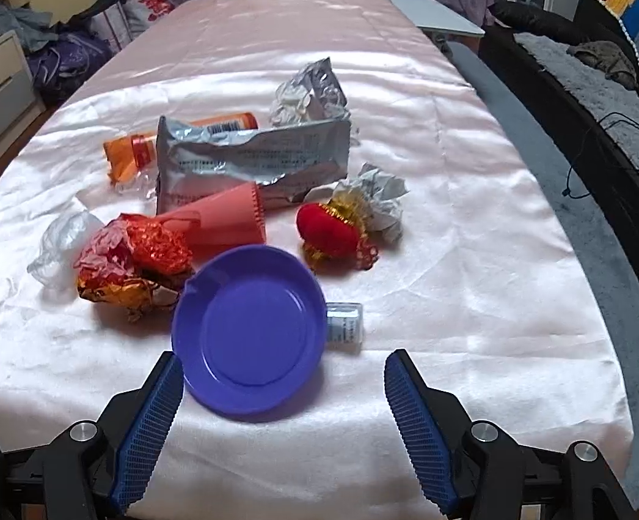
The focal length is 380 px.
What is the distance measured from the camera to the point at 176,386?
105 mm

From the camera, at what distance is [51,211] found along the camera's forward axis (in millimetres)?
253

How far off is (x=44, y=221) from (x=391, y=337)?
27.6cm

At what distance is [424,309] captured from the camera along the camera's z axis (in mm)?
192

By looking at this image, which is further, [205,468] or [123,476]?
[205,468]

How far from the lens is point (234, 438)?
149 mm

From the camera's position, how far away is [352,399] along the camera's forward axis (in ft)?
0.53

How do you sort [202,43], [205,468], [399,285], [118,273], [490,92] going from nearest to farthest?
[205,468], [118,273], [399,285], [202,43], [490,92]

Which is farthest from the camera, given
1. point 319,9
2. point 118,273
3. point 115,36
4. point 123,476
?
point 115,36

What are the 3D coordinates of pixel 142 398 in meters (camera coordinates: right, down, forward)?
(-0.044, 0.035, 0.083)

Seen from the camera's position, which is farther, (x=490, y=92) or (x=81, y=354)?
(x=490, y=92)

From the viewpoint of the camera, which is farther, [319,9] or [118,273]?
[319,9]

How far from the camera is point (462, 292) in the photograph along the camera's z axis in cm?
19.8

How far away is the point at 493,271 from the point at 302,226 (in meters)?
0.12

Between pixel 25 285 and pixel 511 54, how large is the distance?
1577mm

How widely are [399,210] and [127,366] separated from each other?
0.17 metres

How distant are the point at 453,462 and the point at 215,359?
0.13m

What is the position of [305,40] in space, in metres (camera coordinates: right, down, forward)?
(-0.013, -0.311, 0.469)

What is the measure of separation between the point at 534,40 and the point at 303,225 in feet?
4.96

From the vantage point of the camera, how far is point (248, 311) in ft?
0.58

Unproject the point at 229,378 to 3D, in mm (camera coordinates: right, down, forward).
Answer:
(-41, 55, 165)

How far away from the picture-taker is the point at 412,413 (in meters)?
0.09

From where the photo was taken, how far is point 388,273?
0.21 m
